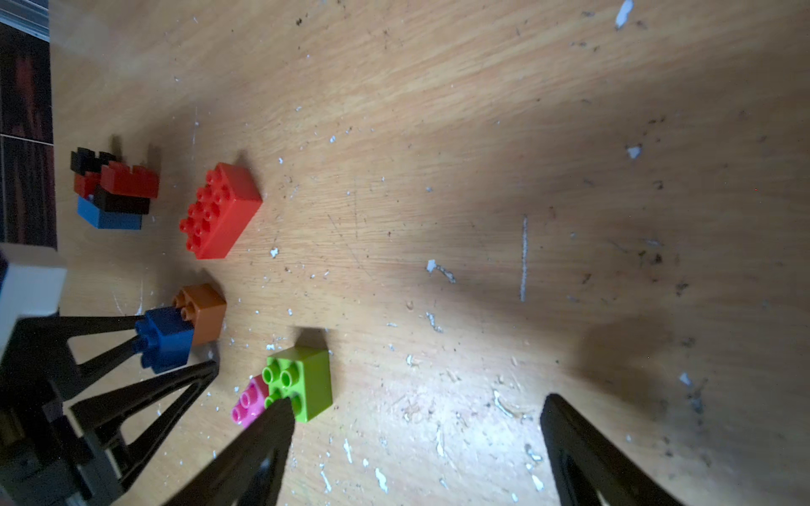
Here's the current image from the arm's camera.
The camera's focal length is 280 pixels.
The arm's lateral step to align the jaws with the green brick is sixty-two millimetres left.
